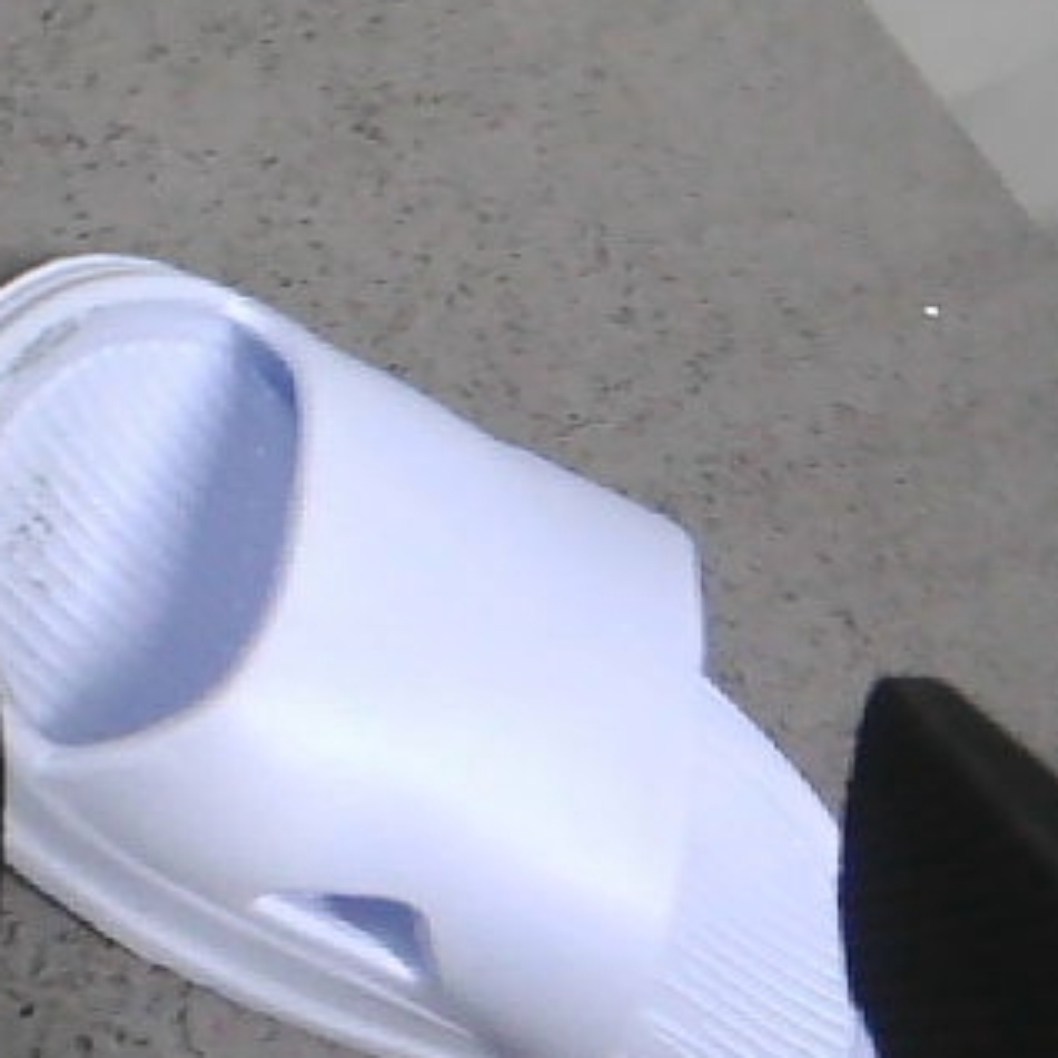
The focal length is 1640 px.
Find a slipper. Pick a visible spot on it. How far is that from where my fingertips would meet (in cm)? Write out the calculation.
Where the fingertips would meet: at (437, 785), depth ≈ 11.6 cm
Slipper: at (378, 749), depth ≈ 22.4 cm
Ahead = object depth − fingertip depth = 22.4 − 11.6 = 10.8 cm
Right of the fingertips ≈ -0.8 cm
Down from the fingertips ≈ 2.6 cm
Straight-line distance = √(ahead² + right² + down²) = √(10.8² + (-0.8)² + 2.6²) = 11.1 cm
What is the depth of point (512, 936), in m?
0.231
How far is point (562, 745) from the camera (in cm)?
24.0
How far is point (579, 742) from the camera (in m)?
0.242
